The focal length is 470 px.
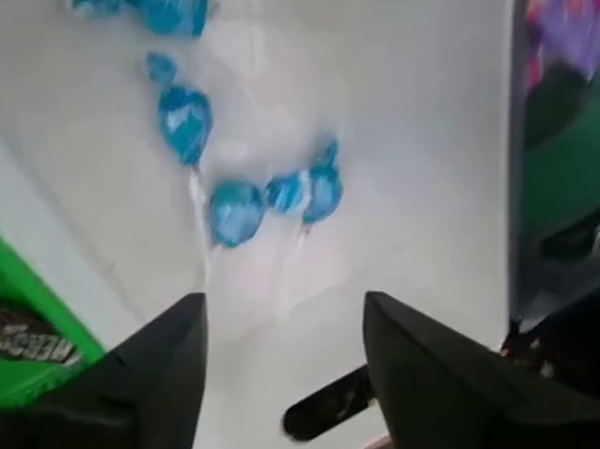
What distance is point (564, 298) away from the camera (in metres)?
0.283

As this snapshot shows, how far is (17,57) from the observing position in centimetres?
13.7

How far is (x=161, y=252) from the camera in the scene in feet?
0.636

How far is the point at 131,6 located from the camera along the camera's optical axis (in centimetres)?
13.9

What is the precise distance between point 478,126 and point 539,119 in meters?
0.138

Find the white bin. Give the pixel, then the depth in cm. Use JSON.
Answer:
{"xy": [393, 149], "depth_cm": 21.0}

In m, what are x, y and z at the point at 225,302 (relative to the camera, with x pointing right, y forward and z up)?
(-0.037, 0.223, -0.038)

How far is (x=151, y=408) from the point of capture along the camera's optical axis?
5.8cm

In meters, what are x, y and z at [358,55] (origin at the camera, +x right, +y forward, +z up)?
(0.023, 0.190, 0.067)

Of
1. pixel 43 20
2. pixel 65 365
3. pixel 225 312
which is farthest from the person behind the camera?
pixel 225 312

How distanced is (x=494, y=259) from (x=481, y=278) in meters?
0.017

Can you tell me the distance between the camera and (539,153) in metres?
0.274

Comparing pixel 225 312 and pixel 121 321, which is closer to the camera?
pixel 121 321

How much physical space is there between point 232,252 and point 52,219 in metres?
0.079

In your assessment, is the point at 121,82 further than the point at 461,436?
Yes

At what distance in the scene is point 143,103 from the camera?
0.162 meters

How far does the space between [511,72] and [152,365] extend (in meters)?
0.111

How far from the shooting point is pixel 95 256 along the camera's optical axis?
0.181 meters
